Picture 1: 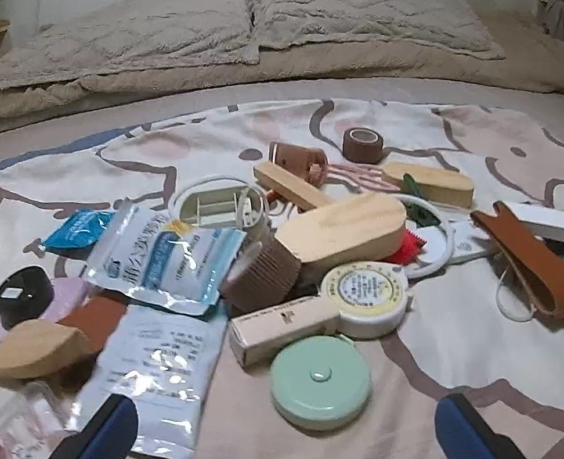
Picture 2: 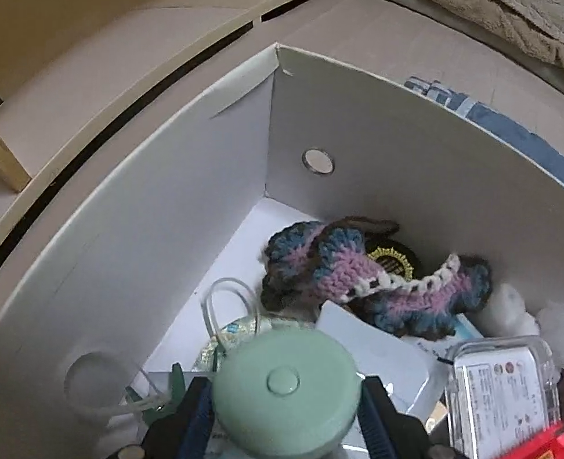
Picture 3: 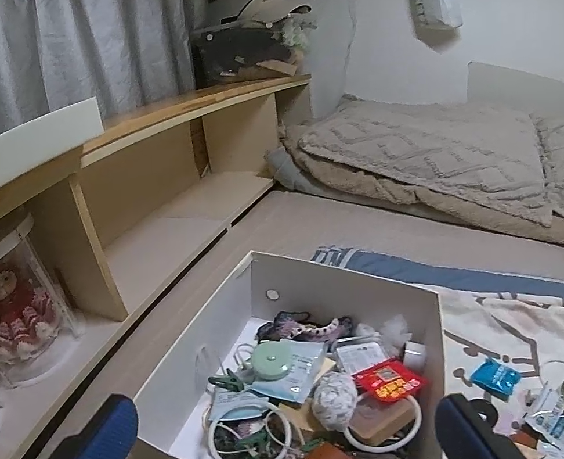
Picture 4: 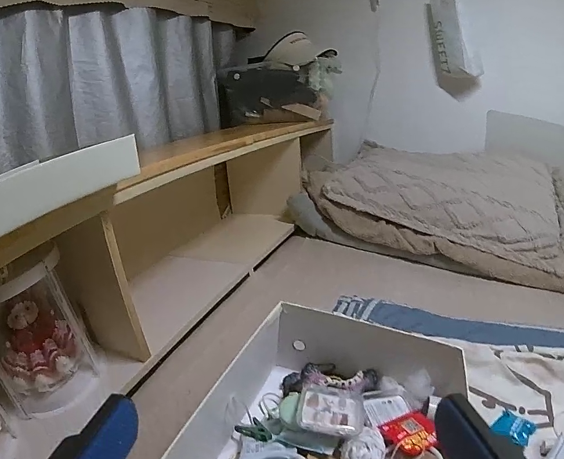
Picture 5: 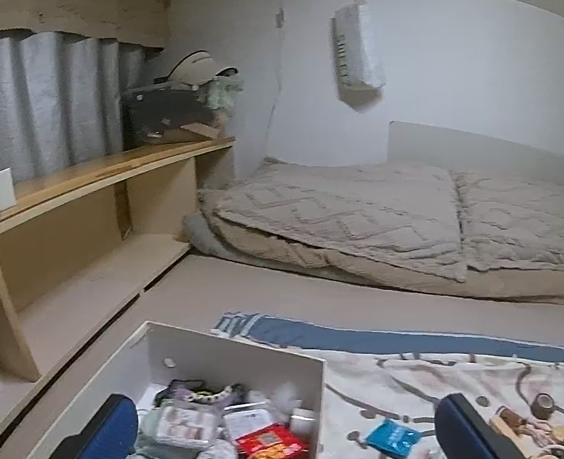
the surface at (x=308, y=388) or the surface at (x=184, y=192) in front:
surface at (x=308, y=388)
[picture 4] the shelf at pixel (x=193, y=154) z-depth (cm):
58.6
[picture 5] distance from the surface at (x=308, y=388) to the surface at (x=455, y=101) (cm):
110.4
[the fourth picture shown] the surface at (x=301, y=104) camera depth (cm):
109.5
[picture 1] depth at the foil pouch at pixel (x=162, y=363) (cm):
16.9
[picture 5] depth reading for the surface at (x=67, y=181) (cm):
53.5
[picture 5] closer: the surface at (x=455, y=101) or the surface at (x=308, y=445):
surface at (x=308, y=445)
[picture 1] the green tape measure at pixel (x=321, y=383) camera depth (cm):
15.7
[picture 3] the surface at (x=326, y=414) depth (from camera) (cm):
30.2
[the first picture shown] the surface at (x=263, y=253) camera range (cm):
18.7
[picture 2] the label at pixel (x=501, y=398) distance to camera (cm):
13.6
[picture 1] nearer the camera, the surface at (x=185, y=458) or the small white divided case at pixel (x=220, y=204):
surface at (x=185, y=458)
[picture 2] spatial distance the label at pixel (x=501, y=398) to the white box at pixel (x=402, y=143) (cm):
13.6
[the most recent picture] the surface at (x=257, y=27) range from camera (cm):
116.8
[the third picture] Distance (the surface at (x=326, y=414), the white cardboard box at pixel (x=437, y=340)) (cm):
16.0
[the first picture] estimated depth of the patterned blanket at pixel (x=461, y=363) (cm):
16.7
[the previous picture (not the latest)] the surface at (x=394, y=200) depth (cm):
92.1
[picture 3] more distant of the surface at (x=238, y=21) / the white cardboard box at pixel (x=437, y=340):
surface at (x=238, y=21)
